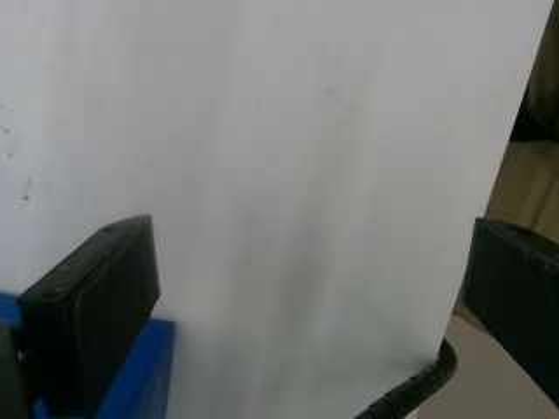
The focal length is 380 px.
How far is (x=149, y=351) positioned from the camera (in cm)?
17.1

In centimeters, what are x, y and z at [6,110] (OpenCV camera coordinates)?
(-12.7, -4.6, 17.3)

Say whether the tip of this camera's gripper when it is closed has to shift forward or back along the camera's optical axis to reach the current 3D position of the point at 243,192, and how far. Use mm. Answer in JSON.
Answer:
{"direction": "forward", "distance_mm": 70}

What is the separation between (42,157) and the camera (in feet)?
0.582

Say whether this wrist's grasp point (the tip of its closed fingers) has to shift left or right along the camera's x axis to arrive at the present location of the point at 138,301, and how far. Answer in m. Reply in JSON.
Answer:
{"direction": "left", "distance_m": 0.038}

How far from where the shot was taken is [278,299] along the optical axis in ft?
0.640

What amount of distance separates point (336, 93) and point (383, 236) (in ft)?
0.240

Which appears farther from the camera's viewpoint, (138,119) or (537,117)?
(537,117)

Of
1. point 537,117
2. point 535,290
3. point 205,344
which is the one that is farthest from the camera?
point 537,117

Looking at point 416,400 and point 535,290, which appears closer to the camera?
point 535,290

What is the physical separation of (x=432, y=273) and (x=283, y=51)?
0.429ft

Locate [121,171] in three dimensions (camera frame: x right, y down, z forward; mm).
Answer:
(-76, -18, 180)

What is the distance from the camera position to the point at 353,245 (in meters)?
0.190

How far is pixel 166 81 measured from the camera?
172mm

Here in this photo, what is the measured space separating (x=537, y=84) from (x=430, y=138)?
0.721ft

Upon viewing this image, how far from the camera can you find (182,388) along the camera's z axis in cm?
20.4

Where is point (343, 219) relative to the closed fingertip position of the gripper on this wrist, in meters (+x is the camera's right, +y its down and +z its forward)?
(0.024, -0.003, 0.074)

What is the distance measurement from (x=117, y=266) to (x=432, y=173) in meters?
0.156

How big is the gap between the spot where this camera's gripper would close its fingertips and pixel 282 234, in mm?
75

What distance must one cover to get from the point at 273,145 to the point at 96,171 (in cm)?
8.5

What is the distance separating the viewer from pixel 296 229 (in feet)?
0.616

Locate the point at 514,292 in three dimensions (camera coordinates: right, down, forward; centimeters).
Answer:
(5.0, 1.8, 8.1)

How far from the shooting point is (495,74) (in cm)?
17.6

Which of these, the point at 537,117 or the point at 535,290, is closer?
the point at 535,290

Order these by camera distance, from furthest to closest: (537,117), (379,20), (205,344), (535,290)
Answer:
1. (537,117)
2. (205,344)
3. (379,20)
4. (535,290)

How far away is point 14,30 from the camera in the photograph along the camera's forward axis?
0.166m
